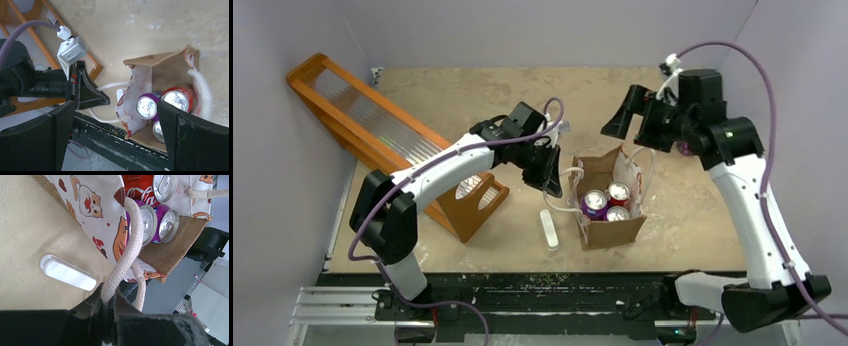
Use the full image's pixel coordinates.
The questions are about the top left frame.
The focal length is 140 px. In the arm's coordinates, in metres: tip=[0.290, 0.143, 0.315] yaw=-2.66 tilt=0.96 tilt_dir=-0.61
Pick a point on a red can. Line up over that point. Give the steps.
Red can: pixel (177, 100)
Where the gripper would land: (175, 85)
Gap right in the picture: about 0.028 m
Gap up in the picture: about -0.025 m
Picture right, in the arm's axes = (cos(yaw), sin(yaw)) = (cos(-2.66), sin(-2.66)) = (-0.886, -0.463)
Picture up, in the arm's axes = (-sin(yaw), cos(yaw)) = (0.463, -0.886)
Move = gap right * picture right + gap up * picture up = 0.028 * (-0.886, -0.463) + (-0.025) * (0.463, -0.886) = (-0.036, 0.009) m
New position = tip + move = (0.290, 0.143) + (-0.036, 0.009) = (0.254, 0.152) m
Distance to move = sqrt((-0.036)^2 + 0.009^2) = 0.037 m
Lined up to begin with (within 0.02 m)? 0.037 >= 0.02, so no
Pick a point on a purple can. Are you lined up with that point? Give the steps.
Purple can: pixel (146, 105)
Where the gripper would land: (175, 85)
Gap right in the picture: about -0.037 m
Gap up in the picture: about -0.041 m
Picture right, in the arm's axes = (cos(yaw), sin(yaw)) = (cos(-2.66), sin(-2.66)) = (-0.886, -0.463)
Picture up, in the arm's axes = (-sin(yaw), cos(yaw)) = (0.463, -0.886)
Move = gap right * picture right + gap up * picture up = -0.037 * (-0.886, -0.463) + (-0.041) * (0.463, -0.886) = (0.014, 0.053) m
New position = tip + move = (0.290, 0.143) + (0.014, 0.053) = (0.304, 0.196) m
Distance to move = sqrt(0.014^2 + 0.053^2) = 0.055 m
Lined up (within 0.02 m)? 0.055 >= 0.02, so no
